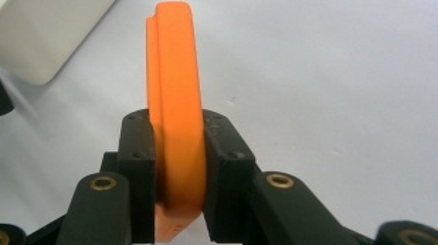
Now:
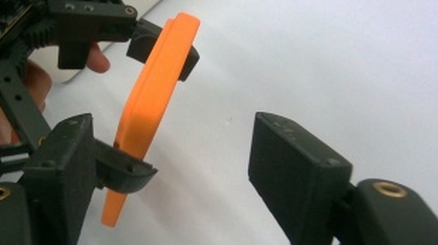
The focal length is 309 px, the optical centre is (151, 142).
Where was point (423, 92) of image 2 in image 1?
out of view
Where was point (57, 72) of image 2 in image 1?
[36, 75]
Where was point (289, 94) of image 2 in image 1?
[298, 58]
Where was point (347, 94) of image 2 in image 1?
[368, 47]
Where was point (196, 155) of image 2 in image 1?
hidden
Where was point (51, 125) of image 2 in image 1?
[40, 133]
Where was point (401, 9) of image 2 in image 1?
out of view
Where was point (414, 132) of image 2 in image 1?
out of view
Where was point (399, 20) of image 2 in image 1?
out of view
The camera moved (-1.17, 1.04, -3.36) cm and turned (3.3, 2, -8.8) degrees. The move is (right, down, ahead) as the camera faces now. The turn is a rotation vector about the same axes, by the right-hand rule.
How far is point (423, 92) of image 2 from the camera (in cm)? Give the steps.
Same point in image 1: out of view, so can't triangulate
Estimated depth ≈ 24.7 cm
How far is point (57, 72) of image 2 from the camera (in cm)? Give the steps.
Same point in image 1: (36, 75)
Lens distortion: small
Corrected for the turn = (36, 75) rotated by (-3.3, -2, 8.8) degrees = (35, 75)
Shift in x = 35 − 57 = -22 px
Pixels from centre = 35 − 151 = -116 px
Depth = (focal length × move right − pixels from centre × move ahead) ÷ shift = (309 × (-1.17) − (-116) × (-3.36)) ÷ (-22) = (-361.53 − 389.76) ÷ (-22) = -751.29 ÷ (-22) = 34.1 cm
